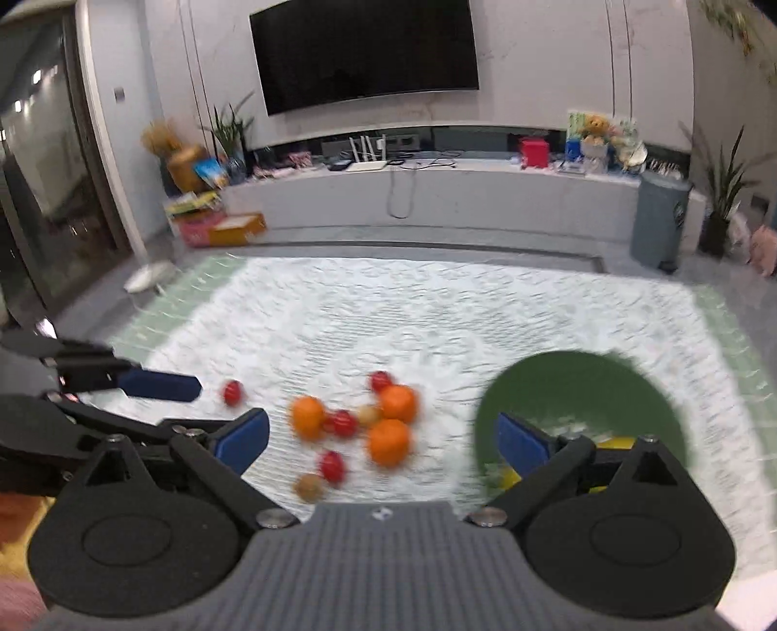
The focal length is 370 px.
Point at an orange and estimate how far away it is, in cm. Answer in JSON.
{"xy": [389, 435], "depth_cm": 32.9}
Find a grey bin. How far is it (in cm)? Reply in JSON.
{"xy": [662, 205], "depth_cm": 112.5}
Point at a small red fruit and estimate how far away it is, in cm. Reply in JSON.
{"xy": [344, 421], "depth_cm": 36.7}
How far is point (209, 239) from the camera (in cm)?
209.6
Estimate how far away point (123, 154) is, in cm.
200.7
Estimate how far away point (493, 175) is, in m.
1.561
